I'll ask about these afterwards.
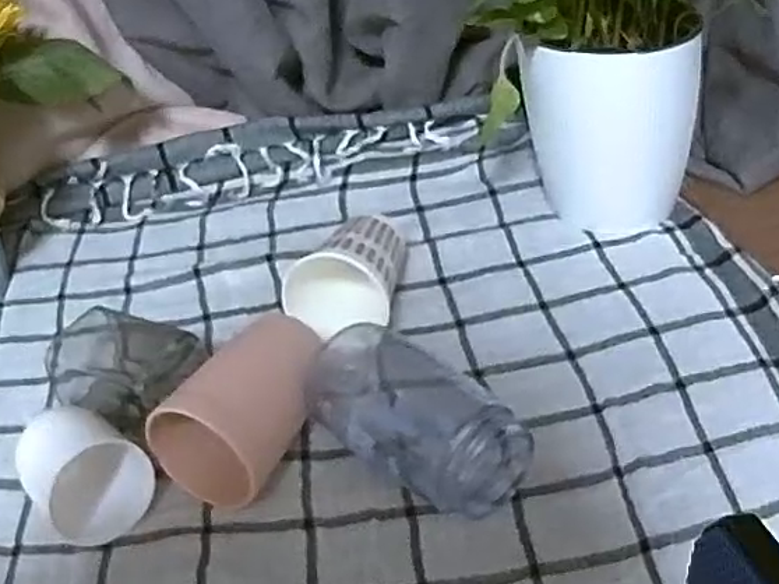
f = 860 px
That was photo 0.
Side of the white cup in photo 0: left.
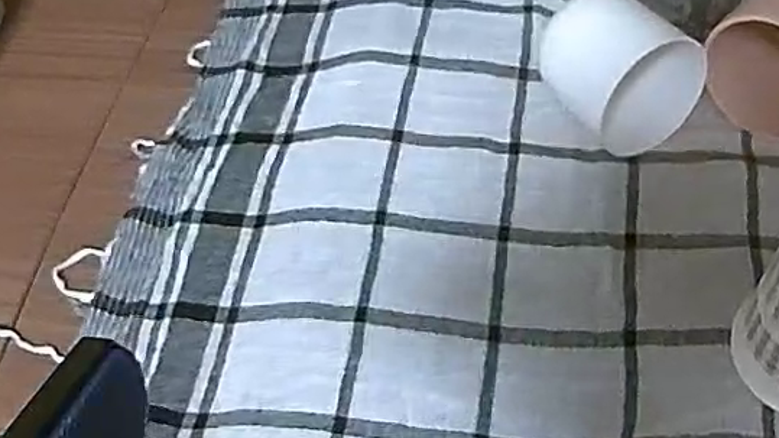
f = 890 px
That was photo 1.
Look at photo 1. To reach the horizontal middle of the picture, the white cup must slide left.
